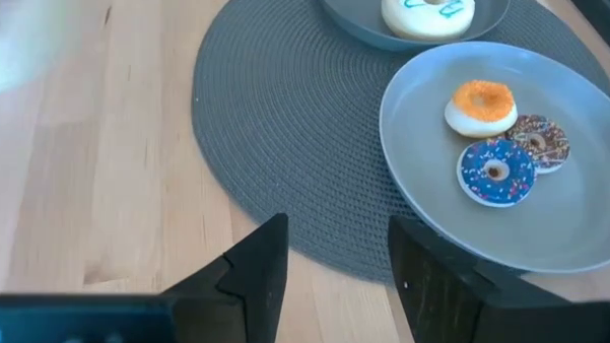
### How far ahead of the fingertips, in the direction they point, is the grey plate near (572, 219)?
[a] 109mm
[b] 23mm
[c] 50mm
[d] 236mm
a

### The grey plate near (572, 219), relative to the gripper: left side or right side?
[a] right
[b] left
a

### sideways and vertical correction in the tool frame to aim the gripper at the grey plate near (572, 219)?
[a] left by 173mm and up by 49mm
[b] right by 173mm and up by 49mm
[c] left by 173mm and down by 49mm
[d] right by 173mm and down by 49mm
d

